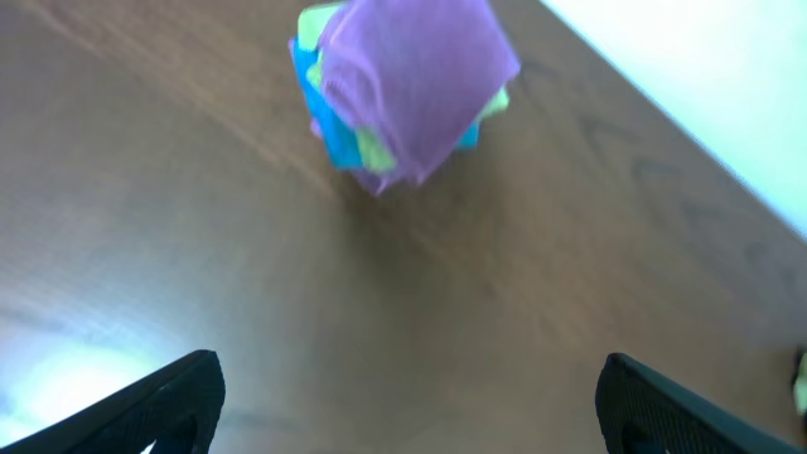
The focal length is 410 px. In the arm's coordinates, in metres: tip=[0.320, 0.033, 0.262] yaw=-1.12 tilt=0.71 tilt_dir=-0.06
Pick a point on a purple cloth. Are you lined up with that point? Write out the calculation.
Purple cloth: at (421, 61)
Spot straight below the gripper: (278, 311)
Gap right in the picture ≈ 0.072 m
Gap up in the picture ≈ 0.175 m
Picture right, in the arm's axes = (cos(yaw), sin(yaw)) = (cos(-1.12), sin(-1.12)) = (0.436, -0.900)
Picture up, in the arm's axes = (-sin(yaw), cos(yaw)) = (0.900, 0.436)
Move = gap right × picture right + gap up × picture up = 0.072 × (0.436, -0.900) + 0.175 × (0.900, 0.436) = (0.189, 0.011) m
Goal = tip + move = (0.320, 0.033) + (0.189, 0.011) = (0.509, 0.044) m
Length of the move = √(0.189² + 0.011²) = 0.189 m
Lined up (within 0.02 m)? 0.189 ≥ 0.02, so no
